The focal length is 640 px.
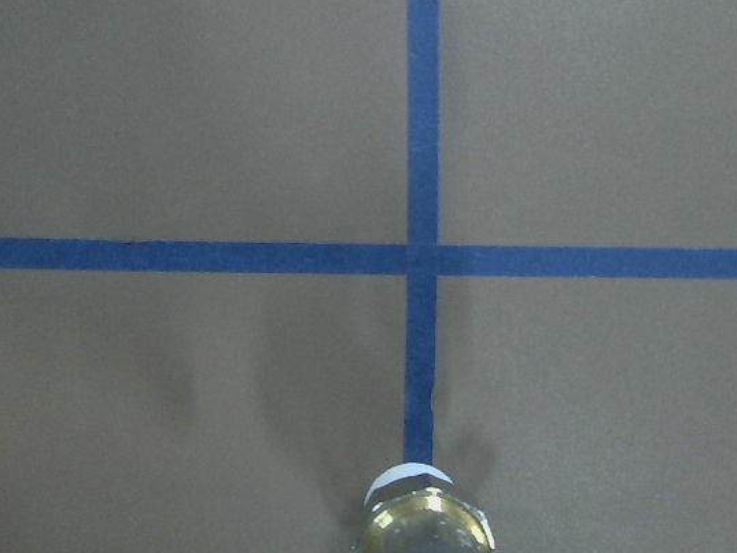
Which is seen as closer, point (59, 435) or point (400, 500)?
point (400, 500)

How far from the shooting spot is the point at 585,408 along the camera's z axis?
0.21 meters

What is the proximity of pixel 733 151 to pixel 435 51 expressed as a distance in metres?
0.10

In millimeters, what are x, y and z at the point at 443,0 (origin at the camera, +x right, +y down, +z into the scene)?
(24, -88, 200)

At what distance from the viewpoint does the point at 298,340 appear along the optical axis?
210mm

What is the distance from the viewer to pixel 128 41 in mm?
201

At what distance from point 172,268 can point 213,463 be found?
0.07m

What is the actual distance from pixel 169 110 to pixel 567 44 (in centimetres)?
12.9

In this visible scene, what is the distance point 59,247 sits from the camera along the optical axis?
0.679 feet

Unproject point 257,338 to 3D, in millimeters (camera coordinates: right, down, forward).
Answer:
(-37, 20, 210)

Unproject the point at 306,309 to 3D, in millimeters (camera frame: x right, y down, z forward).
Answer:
(-20, 11, 209)

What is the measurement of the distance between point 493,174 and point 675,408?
0.10m

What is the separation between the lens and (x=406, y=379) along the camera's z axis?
21.1 centimetres

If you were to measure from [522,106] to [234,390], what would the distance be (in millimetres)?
132

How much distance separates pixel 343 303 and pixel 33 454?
0.377ft

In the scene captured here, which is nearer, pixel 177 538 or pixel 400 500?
pixel 400 500

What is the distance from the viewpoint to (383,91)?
203 mm

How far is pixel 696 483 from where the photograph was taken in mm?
215

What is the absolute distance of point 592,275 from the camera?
209 millimetres

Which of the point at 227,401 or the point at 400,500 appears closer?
the point at 400,500

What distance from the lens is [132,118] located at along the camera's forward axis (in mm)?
203
